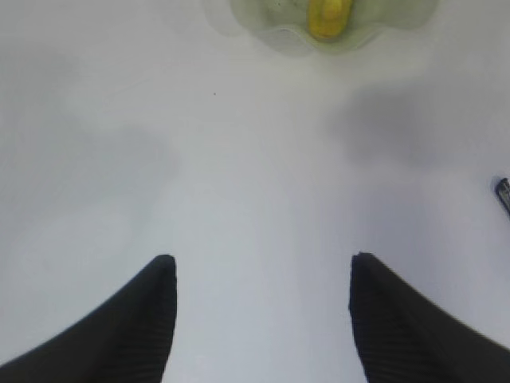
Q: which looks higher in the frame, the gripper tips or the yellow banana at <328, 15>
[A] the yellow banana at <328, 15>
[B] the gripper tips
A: [A]
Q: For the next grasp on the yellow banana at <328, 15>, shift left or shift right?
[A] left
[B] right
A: [B]
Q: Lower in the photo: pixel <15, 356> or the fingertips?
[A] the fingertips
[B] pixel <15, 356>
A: [B]
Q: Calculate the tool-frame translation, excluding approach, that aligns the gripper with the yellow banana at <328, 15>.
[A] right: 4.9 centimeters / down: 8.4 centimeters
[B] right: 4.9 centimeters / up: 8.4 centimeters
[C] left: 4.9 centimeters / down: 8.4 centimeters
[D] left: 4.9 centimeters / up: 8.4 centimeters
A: [B]
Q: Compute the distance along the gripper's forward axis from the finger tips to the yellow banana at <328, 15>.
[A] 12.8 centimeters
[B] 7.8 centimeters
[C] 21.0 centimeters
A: [C]
